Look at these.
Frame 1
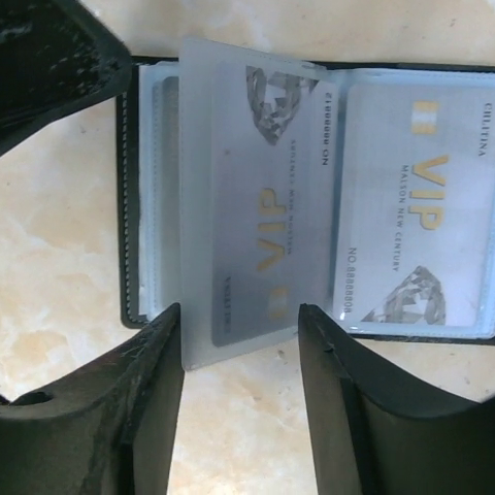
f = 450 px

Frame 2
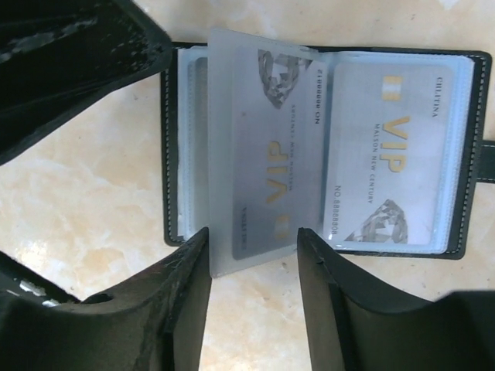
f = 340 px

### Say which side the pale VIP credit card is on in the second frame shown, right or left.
right

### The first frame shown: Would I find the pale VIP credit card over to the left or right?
right

